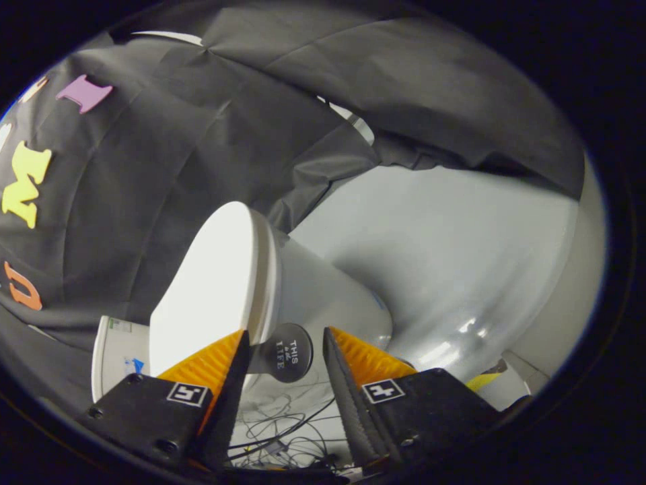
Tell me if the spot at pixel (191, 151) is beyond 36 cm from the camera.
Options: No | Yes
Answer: Yes
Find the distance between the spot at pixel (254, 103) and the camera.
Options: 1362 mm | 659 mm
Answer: 659 mm
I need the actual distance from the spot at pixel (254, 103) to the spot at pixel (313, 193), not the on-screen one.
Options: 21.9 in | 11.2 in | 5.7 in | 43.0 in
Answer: 21.9 in
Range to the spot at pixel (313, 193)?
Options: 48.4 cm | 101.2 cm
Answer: 101.2 cm
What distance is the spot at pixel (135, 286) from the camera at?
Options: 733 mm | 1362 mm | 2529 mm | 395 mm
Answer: 733 mm
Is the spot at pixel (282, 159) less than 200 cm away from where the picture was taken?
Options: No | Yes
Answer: Yes
